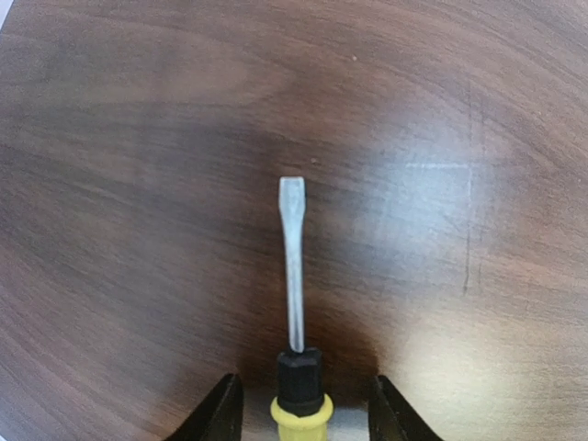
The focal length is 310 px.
Operator: Can you tell how far point (76, 45) is from the camera, in centimetres? Answer in a sentence.
Robot: The depth is 9.1 cm.
Operator: Determine whether point (367, 166) is located at a distance greater than 4.6 cm from the camera.
Robot: Yes
Operator: Report the depth value at point (359, 244). (in centimetres) Tell me briefly.
Robot: 9.1 cm or so.
Operator: What's the camera depth reading for point (242, 97), in centimetres? Answer in a sentence.
Robot: I'd estimate 8.9 cm.
